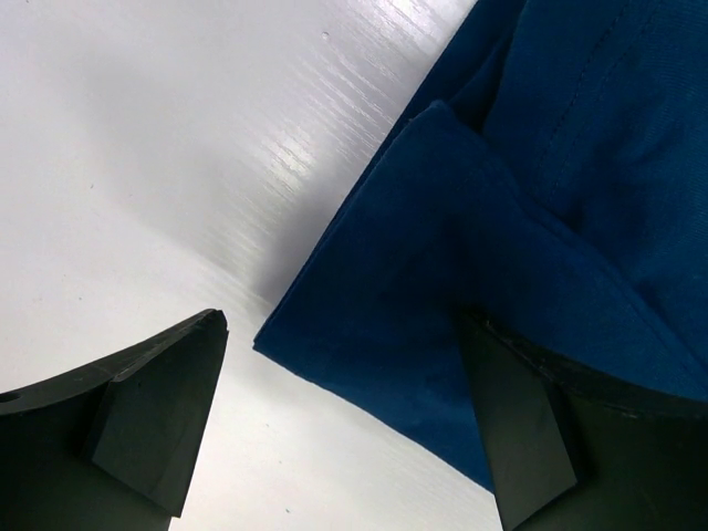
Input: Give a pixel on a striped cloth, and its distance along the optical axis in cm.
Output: This image doesn't seem to have a striped cloth in it.
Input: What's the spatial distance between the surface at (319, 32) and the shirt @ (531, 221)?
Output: 8.4 cm.
